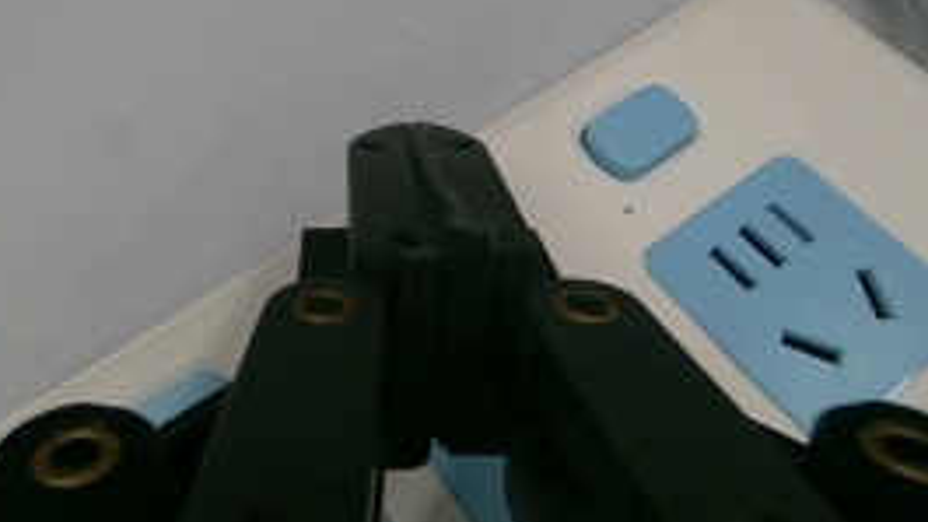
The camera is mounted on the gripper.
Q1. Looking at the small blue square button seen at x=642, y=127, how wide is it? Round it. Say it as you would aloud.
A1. one centimetre

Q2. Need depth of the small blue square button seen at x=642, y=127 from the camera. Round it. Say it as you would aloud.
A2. twelve centimetres

